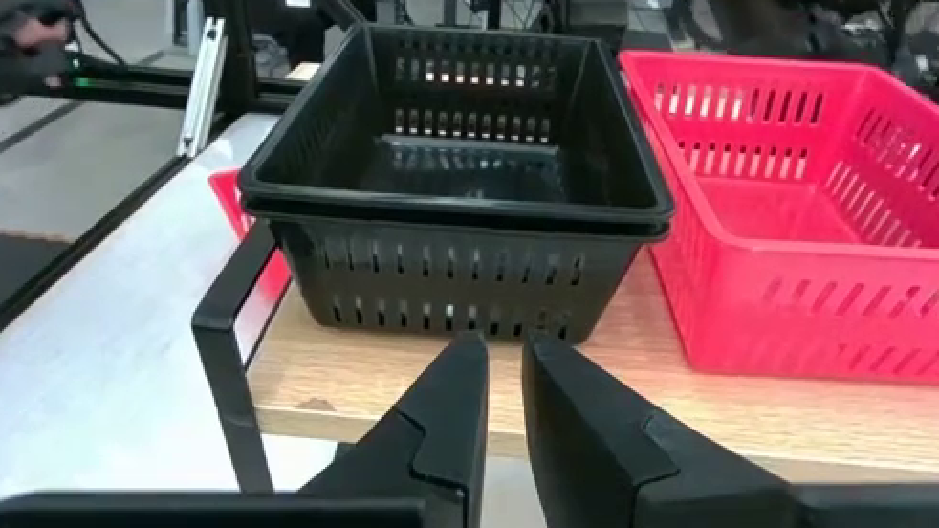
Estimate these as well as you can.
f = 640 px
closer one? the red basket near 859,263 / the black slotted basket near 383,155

Should be the red basket.

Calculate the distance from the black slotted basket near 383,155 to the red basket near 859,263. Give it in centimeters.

About 19.8 centimeters.

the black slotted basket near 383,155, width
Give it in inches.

Around 4.4 inches across.

